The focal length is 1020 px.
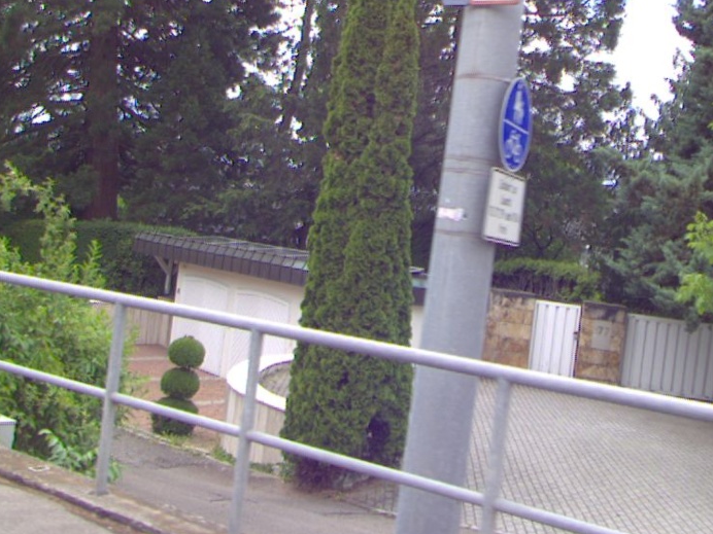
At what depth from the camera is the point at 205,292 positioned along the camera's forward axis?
24.8 m

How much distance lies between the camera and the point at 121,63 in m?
35.5

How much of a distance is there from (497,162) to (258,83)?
1241 inches

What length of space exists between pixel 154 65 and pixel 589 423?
72.4ft

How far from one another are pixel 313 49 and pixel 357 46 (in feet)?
51.8

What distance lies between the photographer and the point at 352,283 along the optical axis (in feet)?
37.4

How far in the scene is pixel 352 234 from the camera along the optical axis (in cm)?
1153

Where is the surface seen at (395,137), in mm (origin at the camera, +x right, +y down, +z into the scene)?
(449, -1411, 11468)

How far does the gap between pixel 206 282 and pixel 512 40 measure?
68.3ft

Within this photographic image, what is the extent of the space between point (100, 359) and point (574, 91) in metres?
17.6

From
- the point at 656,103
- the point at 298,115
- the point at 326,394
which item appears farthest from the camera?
the point at 298,115

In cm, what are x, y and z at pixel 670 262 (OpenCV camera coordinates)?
(512, -7, 1636)

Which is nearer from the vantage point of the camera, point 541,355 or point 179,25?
point 541,355

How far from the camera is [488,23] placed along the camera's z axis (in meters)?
4.59

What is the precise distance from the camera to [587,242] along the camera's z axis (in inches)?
1086

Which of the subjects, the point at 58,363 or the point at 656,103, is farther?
the point at 656,103

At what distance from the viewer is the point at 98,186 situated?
3465 centimetres

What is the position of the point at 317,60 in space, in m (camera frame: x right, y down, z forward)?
(-1.01, -5.35, 27.48)

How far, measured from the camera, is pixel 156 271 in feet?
94.7

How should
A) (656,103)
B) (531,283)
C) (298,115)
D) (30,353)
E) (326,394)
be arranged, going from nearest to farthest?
(30,353), (326,394), (531,283), (656,103), (298,115)

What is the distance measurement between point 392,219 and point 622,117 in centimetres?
1816

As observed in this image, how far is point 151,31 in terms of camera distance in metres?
33.7

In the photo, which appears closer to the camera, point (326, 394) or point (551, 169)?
point (326, 394)
